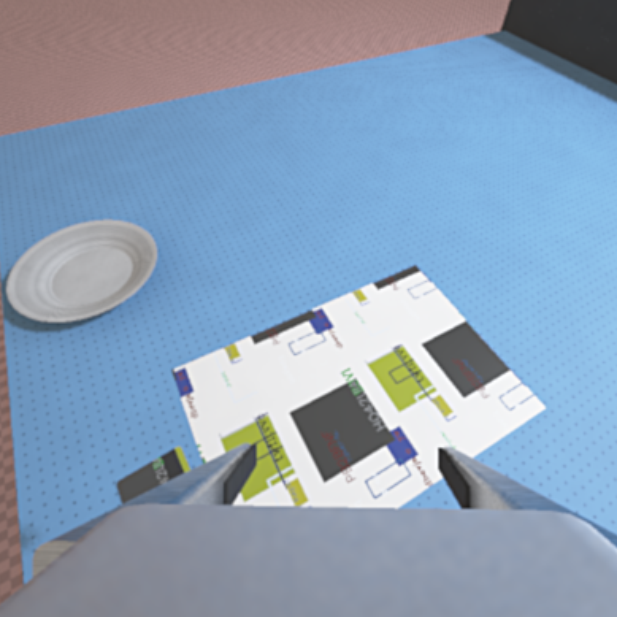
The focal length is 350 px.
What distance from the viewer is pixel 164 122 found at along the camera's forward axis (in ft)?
2.084

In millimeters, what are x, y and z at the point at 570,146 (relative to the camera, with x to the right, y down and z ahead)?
(445, -273, 558)

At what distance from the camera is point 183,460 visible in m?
0.298

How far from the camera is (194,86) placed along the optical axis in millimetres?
2132

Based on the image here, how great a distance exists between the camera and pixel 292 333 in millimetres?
368

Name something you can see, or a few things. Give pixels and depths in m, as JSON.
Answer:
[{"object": "plate", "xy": [81, 270], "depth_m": 0.433}]

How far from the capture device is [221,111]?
25.74 inches

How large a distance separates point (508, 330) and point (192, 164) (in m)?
0.502

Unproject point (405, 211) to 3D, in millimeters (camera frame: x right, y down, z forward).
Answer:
(137, -133, 477)

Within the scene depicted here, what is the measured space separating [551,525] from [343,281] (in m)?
0.367

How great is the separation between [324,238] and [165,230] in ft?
0.670

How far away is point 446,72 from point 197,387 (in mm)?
803

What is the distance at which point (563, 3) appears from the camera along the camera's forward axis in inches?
28.81

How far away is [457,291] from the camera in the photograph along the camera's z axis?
390 mm

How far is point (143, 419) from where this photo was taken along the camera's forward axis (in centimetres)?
32.4
